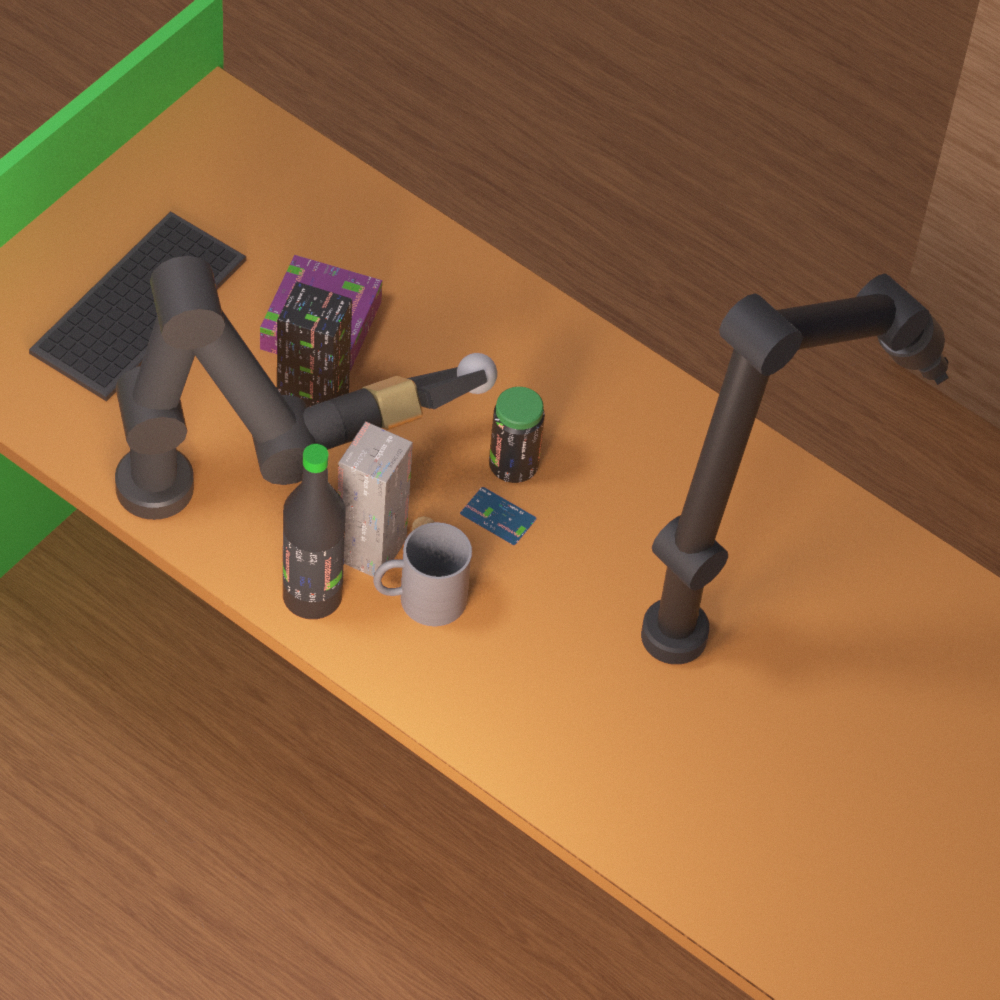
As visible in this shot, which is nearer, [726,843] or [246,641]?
[726,843]

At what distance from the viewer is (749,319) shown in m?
3.700

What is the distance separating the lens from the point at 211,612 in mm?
5020

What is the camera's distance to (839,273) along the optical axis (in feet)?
17.979

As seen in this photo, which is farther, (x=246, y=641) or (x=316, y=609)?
(x=246, y=641)

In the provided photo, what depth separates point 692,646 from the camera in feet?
13.543

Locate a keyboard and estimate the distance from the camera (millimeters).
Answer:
(126, 307), 4407 millimeters

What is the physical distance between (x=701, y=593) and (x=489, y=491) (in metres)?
0.362

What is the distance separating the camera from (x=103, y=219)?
4514 millimetres

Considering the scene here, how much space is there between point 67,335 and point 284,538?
1.700 feet

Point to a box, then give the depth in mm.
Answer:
[314, 344], 4184 mm

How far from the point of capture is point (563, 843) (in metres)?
3.994

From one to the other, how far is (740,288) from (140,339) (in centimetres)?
138.8

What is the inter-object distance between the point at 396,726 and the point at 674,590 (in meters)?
0.381

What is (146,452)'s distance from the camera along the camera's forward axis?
4119 mm

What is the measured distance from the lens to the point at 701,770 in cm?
406.5

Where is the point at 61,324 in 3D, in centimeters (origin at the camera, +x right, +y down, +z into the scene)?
(-58.1, -23.3, 438.4)

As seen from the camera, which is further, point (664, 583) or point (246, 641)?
point (246, 641)

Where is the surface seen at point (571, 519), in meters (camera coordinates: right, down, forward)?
(0.092, 0.025, 4.271)
